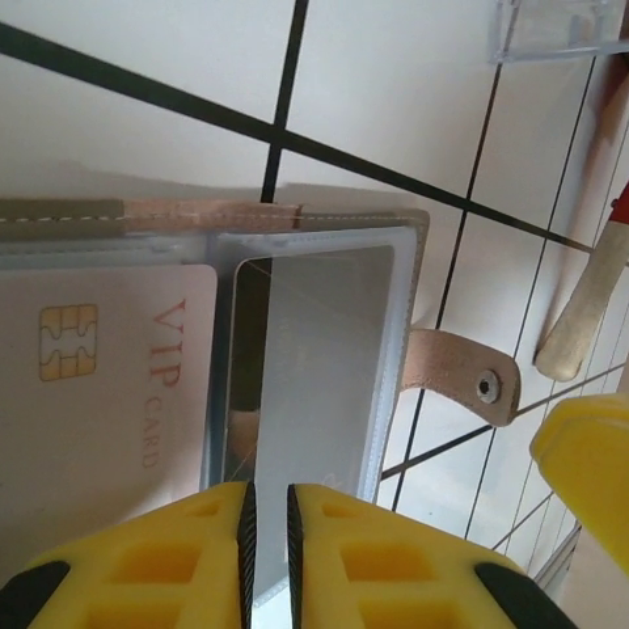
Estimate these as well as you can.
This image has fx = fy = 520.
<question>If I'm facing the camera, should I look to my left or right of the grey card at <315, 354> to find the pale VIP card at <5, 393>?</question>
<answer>right</answer>
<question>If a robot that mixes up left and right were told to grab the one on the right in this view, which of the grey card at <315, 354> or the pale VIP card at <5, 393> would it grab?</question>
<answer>the pale VIP card</answer>
